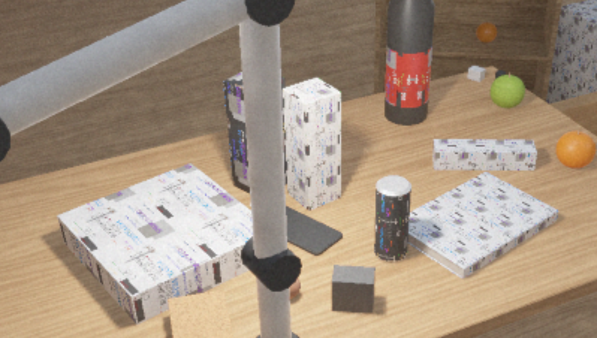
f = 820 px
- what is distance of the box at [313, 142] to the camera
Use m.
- 1.35 m
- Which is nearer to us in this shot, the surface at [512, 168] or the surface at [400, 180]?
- The surface at [400, 180]
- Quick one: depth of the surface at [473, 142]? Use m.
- 1.51 m
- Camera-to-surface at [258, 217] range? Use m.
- 0.96 m
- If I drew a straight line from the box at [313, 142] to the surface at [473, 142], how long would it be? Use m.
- 0.34 m
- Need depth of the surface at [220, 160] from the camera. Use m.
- 1.56 m
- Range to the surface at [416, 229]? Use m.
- 1.32 m
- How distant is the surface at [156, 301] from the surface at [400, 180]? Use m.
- 0.40 m
